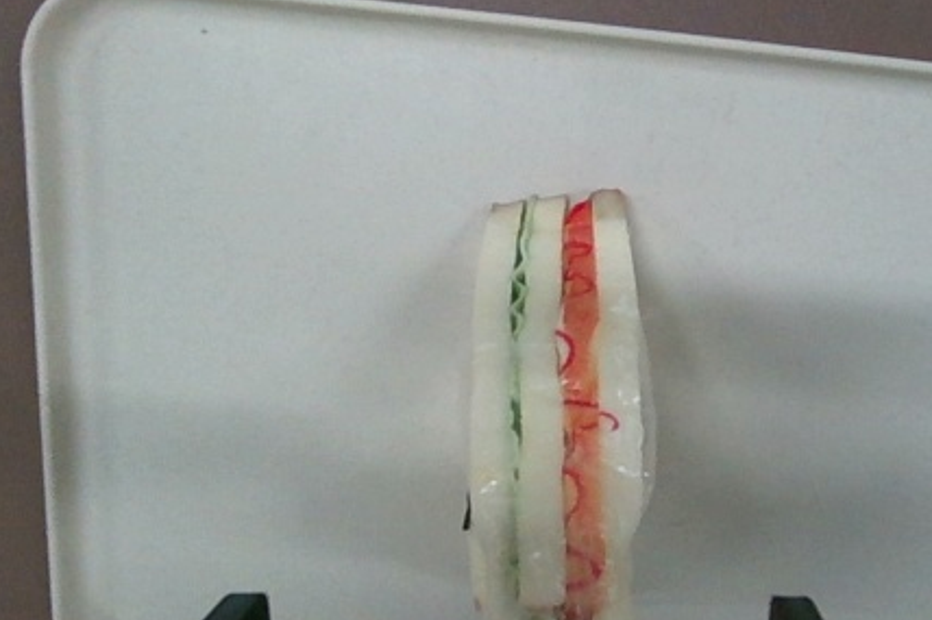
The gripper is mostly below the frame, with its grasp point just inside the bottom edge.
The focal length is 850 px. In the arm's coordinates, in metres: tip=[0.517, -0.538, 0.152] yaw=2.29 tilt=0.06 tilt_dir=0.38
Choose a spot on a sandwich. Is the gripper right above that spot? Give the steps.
Sandwich: at (558, 436)
Going straight down, the gripper lands at: (548, 472)
Error right in the picture ≈ 0.002 m
Error up in the picture ≈ 0.007 m
Picture right, in the arm's axes = (cos(yaw), sin(yaw)) = (cos(2.29), sin(2.29)) = (-0.659, 0.752)
Picture up, in the arm's axes = (-sin(yaw), cos(yaw)) = (-0.752, -0.659)
Move = error right * picture right + error up * picture up = 0.002 * (-0.659, 0.752) + 0.007 * (-0.752, -0.659) = (-0.007, -0.003) m
New position = tip + move = (0.517, -0.538) + (-0.007, -0.003) = (0.510, -0.541) m
Length of the move = sqrt((-0.007)^2 + (-0.003)^2) = 0.008 m
Lined up (within 0.02 m)? 0.008 < 0.02, so yes
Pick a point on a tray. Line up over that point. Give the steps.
Tray: at (214, 240)
Going straight down, the gripper lands at: (548, 472)
Error right in the picture ≈ -0.122 m
Error up in the picture ≈ 0.056 m
Picture right, in the arm's axes = (cos(yaw), sin(yaw)) = (cos(2.29), sin(2.29)) = (-0.659, 0.752)
Picture up, in the arm's axes = (-sin(yaw), cos(yaw)) = (-0.752, -0.659)
Move = error right * picture right + error up * picture up = -0.122 * (-0.659, 0.752) + 0.056 * (-0.752, -0.659) = (0.038, -0.129) m
New position = tip + move = (0.517, -0.538) + (0.038, -0.129) = (0.555, -0.667) m
Length of the move = sqrt(0.038^2 + (-0.129)^2) = 0.134 m
Lined up already (within 0.02 m)? 0.134 >= 0.02, so no
